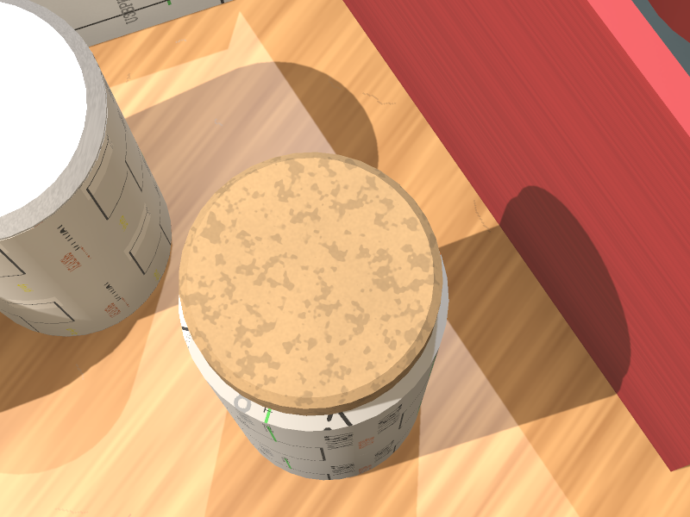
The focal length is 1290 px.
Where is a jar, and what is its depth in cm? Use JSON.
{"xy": [315, 310], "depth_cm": 27.0}
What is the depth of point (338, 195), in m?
0.276
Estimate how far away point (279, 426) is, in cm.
28.4
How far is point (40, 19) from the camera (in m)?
0.319
